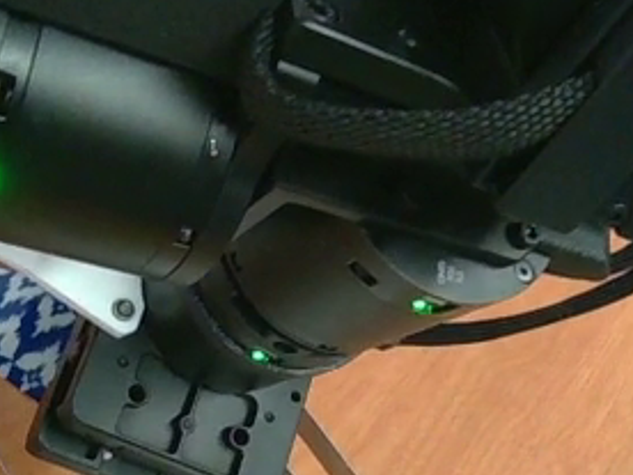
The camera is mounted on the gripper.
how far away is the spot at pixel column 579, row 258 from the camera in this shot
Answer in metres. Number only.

0.179

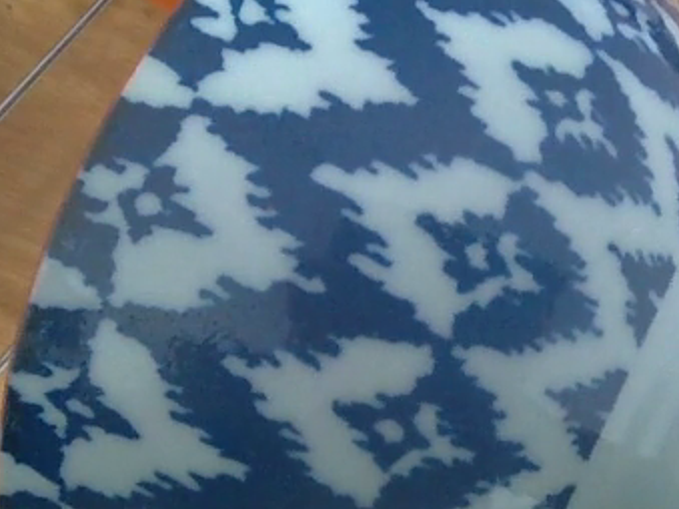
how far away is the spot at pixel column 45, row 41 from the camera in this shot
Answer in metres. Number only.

0.173

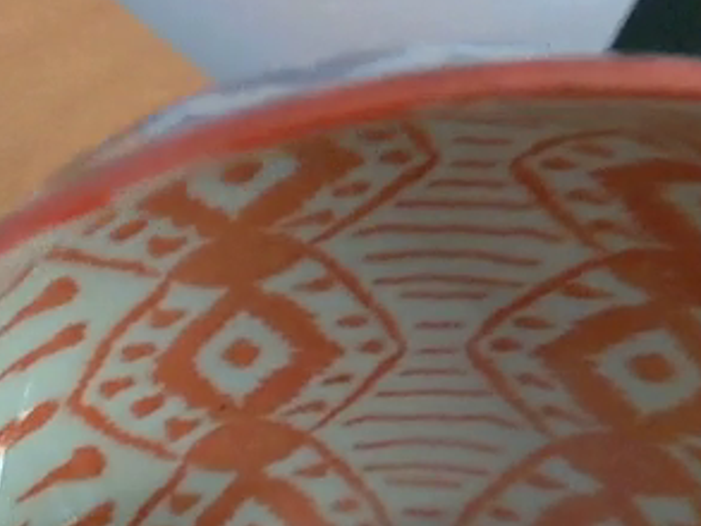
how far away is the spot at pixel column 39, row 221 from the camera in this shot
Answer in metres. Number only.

0.061

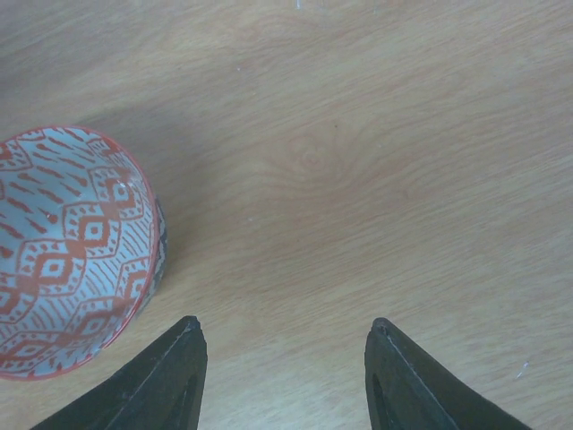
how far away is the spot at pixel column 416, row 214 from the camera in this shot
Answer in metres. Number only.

0.198

